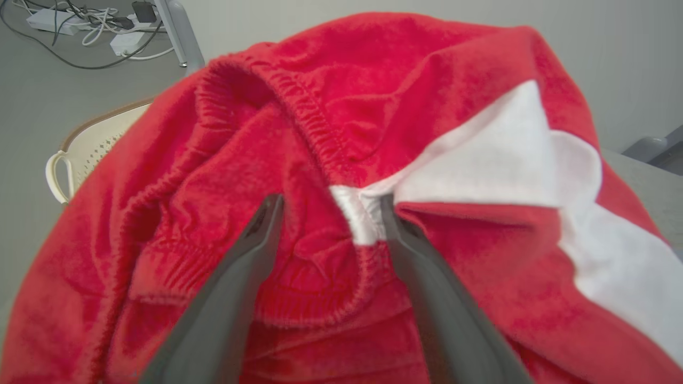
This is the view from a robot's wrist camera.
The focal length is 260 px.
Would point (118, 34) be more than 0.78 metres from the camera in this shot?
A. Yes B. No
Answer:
A.
